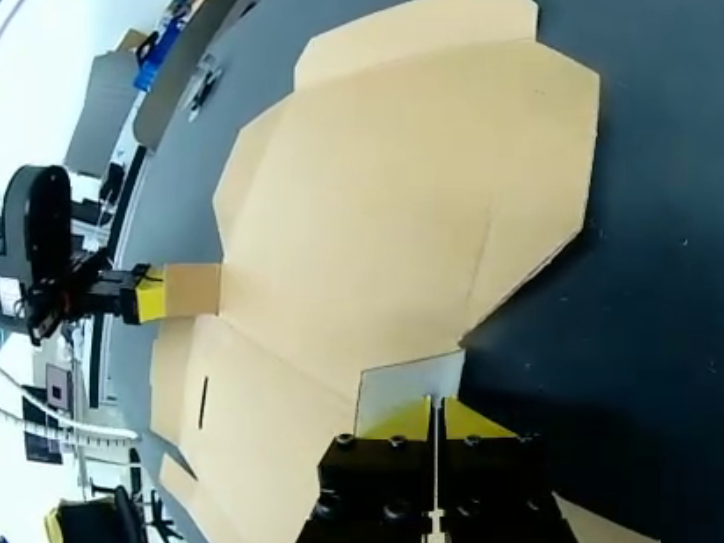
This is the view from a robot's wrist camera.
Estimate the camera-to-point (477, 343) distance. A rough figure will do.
0.12 m
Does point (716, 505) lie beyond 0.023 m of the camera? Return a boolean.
True
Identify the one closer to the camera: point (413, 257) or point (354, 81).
Point (413, 257)
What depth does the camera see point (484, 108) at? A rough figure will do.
0.14 m
